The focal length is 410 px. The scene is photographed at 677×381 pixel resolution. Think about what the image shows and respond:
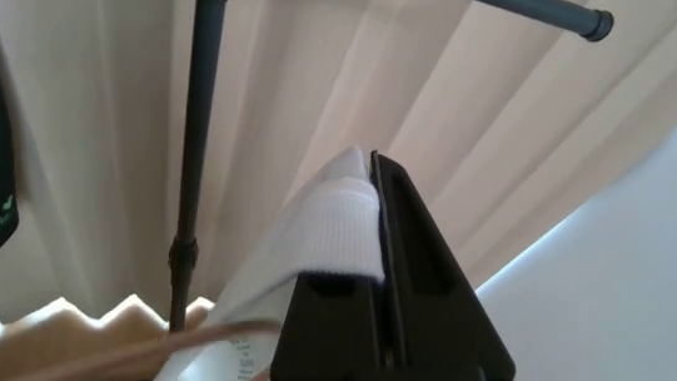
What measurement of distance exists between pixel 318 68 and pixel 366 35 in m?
0.090

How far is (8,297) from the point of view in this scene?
98.7cm

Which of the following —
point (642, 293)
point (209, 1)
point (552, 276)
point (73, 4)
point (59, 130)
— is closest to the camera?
point (209, 1)

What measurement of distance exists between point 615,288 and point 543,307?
0.212 meters

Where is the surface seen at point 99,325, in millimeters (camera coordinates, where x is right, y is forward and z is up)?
(-684, 1141, -387)

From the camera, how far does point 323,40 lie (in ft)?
1.974

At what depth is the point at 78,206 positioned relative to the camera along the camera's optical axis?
31.30 inches

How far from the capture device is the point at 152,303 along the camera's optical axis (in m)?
1.175

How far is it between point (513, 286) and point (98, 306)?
1187 mm

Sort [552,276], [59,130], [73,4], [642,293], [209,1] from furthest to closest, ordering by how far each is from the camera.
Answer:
[552,276] → [642,293] → [59,130] → [73,4] → [209,1]

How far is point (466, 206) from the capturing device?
0.984m

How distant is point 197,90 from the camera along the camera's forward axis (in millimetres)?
294

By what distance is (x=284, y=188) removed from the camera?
848mm

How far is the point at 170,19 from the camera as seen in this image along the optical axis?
1.761ft

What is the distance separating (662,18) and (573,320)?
0.719 meters

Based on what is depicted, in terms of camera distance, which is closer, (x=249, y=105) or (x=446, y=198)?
(x=249, y=105)

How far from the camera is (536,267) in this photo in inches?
44.32

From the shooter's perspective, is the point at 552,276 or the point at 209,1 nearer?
the point at 209,1

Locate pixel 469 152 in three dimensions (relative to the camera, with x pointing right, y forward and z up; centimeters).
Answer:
(27.5, 83.1, 7.9)

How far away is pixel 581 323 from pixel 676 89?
57.8 cm

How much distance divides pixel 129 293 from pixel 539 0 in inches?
47.70

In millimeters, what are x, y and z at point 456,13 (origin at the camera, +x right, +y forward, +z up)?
(175, 588, 262)

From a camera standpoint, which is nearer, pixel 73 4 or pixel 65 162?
pixel 73 4
